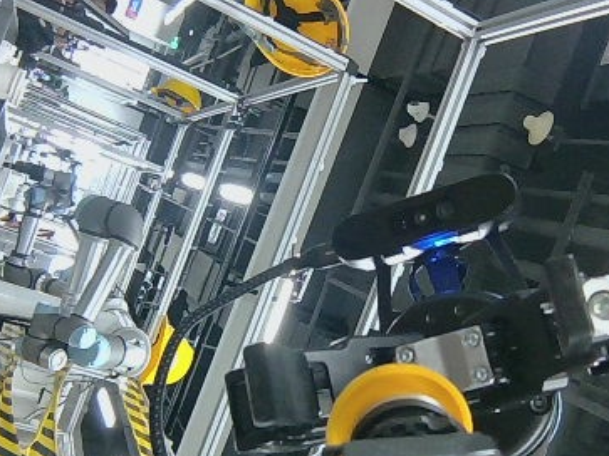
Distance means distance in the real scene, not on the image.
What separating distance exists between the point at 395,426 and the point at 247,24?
1587mm

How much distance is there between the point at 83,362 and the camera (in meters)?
2.35

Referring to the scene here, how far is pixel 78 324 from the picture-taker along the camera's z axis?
2292 mm

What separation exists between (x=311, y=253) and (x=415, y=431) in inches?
6.92

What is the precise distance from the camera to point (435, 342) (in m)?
0.26

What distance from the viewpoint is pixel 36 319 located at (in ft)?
7.68

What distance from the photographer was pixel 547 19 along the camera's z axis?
3.656 ft

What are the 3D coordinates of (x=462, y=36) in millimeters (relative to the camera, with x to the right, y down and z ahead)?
(259, -314, 1291)

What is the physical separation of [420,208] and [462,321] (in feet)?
0.21

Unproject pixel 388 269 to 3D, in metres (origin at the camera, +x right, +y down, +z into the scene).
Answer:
(0.037, 0.018, 0.338)

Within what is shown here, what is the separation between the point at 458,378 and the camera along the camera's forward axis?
0.25 m

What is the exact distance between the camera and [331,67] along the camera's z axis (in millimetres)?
1820

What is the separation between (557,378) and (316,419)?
7.7 cm

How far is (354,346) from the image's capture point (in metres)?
0.27

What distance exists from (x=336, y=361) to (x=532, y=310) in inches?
2.63

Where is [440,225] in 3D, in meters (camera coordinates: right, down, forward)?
(0.059, -0.001, 0.336)

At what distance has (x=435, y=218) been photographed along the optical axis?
33.8 centimetres
